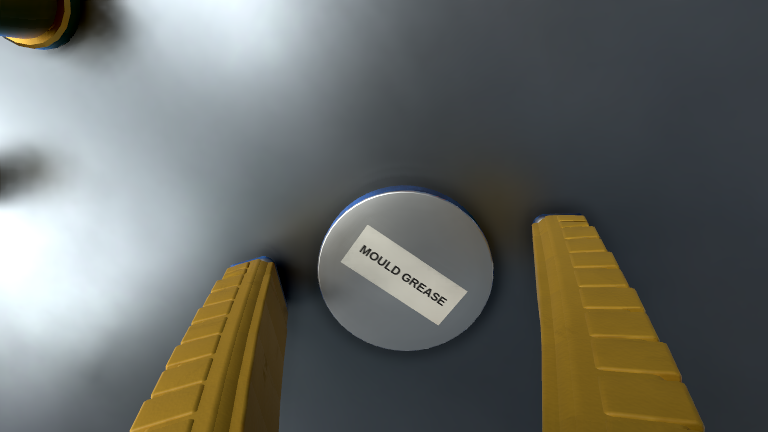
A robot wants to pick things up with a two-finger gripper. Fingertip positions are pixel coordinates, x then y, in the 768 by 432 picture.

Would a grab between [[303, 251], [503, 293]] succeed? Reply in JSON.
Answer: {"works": true}

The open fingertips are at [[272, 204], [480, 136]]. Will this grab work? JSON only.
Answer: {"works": false, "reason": "slips"}

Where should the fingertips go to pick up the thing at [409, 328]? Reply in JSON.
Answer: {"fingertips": [[299, 265], [509, 272]]}

